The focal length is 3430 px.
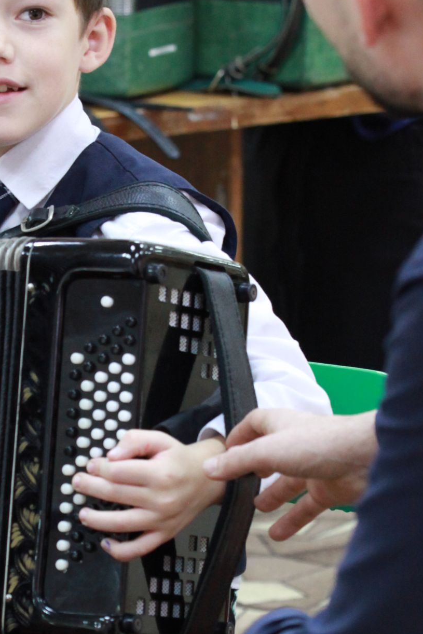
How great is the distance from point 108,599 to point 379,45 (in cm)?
76

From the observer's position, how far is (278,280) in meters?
6.29

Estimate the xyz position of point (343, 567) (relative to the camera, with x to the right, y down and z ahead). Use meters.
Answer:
(0.08, 0.15, 2.08)

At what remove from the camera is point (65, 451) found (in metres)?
2.82

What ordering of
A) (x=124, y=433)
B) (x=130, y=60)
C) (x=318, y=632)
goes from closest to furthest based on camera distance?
1. (x=318, y=632)
2. (x=124, y=433)
3. (x=130, y=60)

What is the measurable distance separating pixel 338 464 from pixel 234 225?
715 mm

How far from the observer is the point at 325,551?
5.71 meters

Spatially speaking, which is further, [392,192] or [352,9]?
[392,192]

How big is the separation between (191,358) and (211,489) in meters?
0.12

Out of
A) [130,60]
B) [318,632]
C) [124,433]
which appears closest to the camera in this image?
[318,632]

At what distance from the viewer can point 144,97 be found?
19.2ft

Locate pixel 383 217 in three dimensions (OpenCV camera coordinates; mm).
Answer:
(301, -174, 5988)

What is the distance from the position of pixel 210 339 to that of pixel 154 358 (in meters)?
0.08

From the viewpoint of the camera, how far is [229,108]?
229 inches

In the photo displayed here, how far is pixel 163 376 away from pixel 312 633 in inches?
29.2

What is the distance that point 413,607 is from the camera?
6.59 feet

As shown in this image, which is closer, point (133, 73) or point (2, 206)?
point (2, 206)

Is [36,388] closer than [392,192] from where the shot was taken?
Yes

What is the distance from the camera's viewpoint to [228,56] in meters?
5.99

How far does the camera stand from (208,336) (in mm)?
2875

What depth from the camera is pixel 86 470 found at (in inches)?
110

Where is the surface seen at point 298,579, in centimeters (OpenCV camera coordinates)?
(14, 42, 545)

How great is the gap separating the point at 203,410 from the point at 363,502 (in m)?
0.82
